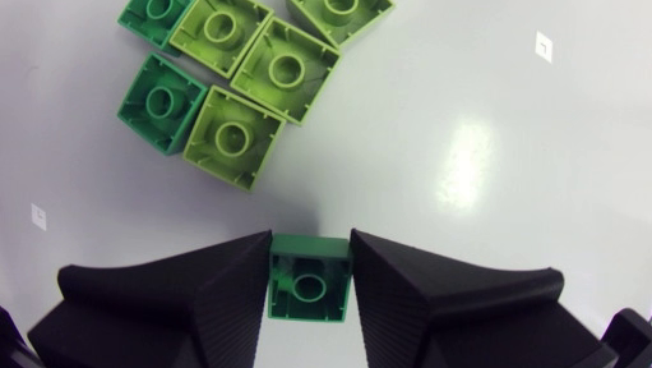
the spot at (384,189) ↔ the spot at (433,130) distance (m) = 0.037
Euclidean the spot at (285,188)–the spot at (328,249) (m) = 0.042
measured distance the spot at (407,215) to the spot at (271,104) (m) = 0.083
the spot at (407,215) depth (m) = 0.138
camera depth of the spot at (433,130) (m) = 0.130
the spot at (271,104) z-depth (m) = 0.107
